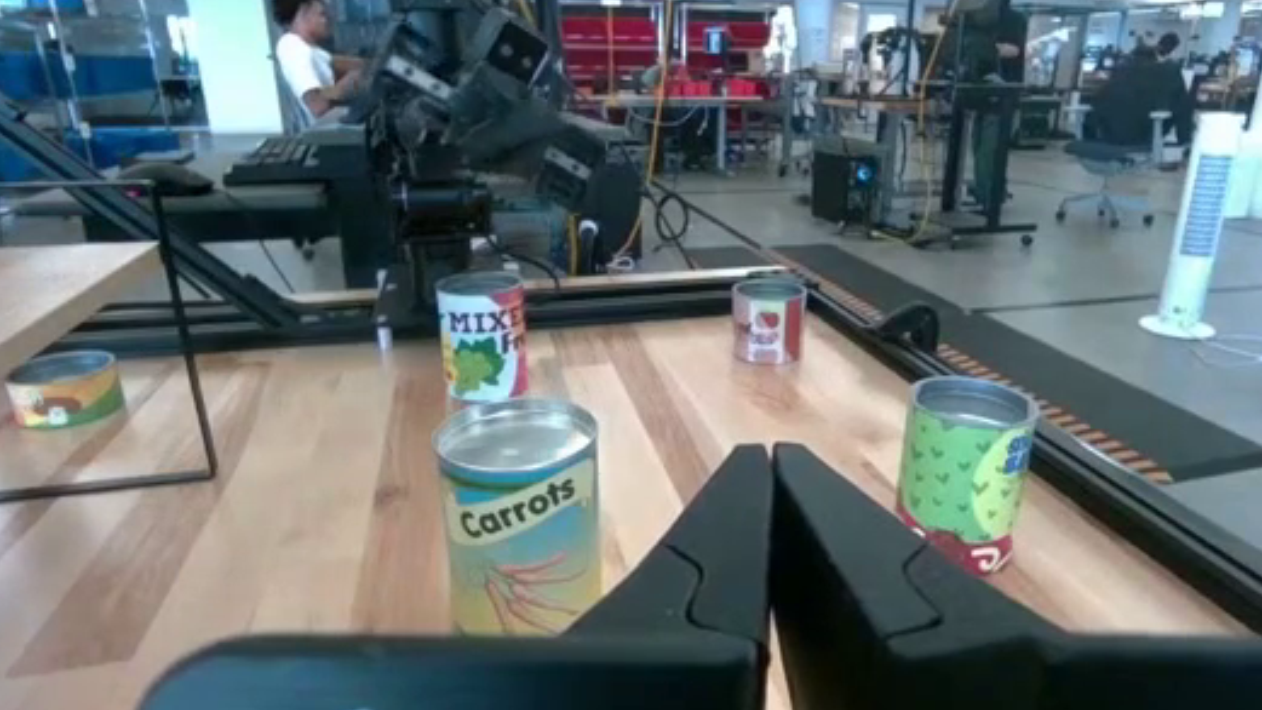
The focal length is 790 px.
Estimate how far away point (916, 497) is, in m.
0.404
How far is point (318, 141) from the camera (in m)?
1.089
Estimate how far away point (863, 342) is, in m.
0.725
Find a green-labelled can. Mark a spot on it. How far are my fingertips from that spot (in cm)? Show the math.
Where the fingertips would meet: pixel (766, 484), depth ≈ 10.9 cm
Green-labelled can: pixel (967, 468), depth ≈ 38.1 cm
Forward = object depth - fingertip depth = 38.1 - 10.9 = 27.2 cm
Right of the fingertips ≈ 12.4 cm
Down from the fingertips ≈ 3.9 cm
Total distance = sqrt(forward^2 + right^2 + down^2) = sqrt(27.2^2 + 12.4^2 + 3.9^2) = 30.1 cm
